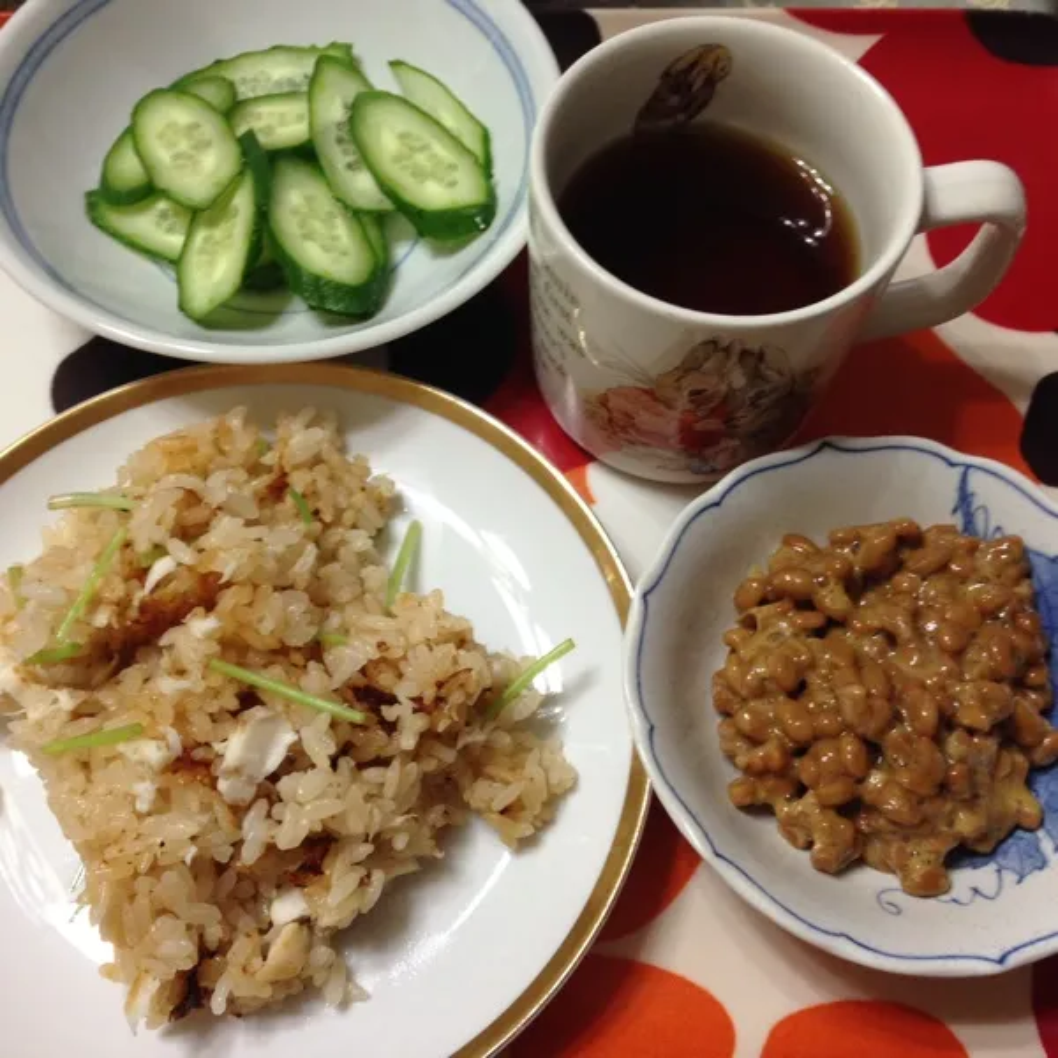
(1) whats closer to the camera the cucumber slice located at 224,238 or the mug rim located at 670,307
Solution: mug rim
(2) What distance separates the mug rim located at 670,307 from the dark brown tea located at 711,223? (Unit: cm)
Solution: 5.6
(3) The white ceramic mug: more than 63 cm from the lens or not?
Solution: No
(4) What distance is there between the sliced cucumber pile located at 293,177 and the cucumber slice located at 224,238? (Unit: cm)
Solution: 2.6
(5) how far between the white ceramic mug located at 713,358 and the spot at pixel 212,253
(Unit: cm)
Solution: 13.0
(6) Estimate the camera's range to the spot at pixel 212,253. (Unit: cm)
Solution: 38.6
